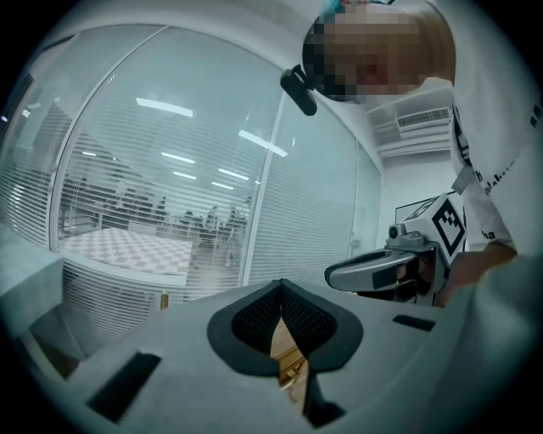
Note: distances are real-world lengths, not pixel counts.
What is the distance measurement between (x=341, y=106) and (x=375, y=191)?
4.303 ft

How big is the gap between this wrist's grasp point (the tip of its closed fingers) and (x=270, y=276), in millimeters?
701

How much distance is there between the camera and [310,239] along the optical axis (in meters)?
0.90

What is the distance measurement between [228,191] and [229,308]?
0.59m

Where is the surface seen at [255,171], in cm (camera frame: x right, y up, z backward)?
(-10.3, 25.0, -65.1)

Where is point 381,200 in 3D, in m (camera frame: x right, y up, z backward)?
(1.890, 0.329, -1.902)

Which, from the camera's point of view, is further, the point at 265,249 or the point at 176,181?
the point at 265,249

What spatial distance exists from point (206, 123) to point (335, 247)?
1.28 meters

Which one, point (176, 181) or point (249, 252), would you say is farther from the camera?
point (249, 252)

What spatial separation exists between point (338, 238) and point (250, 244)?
85.9 centimetres

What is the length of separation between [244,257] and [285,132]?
31.09 inches

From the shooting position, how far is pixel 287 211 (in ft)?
2.54

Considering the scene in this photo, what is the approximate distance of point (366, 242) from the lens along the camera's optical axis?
1530 mm

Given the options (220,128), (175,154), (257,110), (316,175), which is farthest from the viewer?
(316,175)

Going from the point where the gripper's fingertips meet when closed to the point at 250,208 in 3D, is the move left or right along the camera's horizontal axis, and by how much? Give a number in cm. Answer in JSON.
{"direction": "left", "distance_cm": 13.4}

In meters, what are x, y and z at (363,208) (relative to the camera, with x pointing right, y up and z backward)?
(1.087, 0.133, -1.402)

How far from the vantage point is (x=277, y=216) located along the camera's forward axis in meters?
0.74

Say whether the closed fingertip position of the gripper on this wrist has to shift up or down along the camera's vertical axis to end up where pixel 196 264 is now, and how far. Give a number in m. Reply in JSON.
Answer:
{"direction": "down", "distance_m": 0.157}

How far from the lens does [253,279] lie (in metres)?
0.68

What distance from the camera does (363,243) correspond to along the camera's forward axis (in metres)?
1.47

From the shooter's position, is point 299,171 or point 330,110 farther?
point 330,110

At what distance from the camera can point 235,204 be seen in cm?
61.0

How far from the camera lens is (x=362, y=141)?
4.478 ft

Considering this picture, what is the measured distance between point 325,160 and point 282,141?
1.406 ft

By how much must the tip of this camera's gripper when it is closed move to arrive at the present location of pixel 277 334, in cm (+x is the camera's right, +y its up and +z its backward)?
(0.3, -45.1, -33.7)

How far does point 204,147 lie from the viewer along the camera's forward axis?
50.4cm

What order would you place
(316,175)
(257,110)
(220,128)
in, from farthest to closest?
(316,175) → (257,110) → (220,128)
